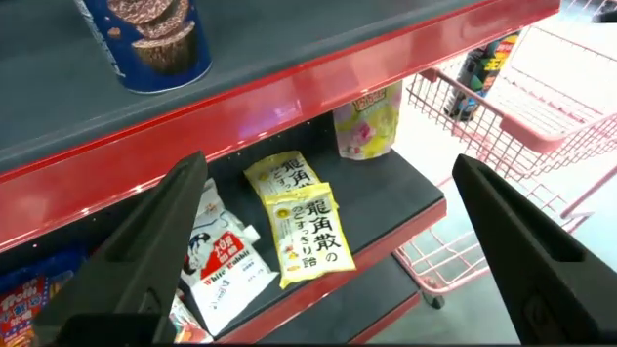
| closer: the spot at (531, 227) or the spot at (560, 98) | The spot at (531, 227). |
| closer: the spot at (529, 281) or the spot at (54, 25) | The spot at (529, 281). |
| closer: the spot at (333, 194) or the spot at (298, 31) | The spot at (298, 31). |
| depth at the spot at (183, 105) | 21.0 cm. |
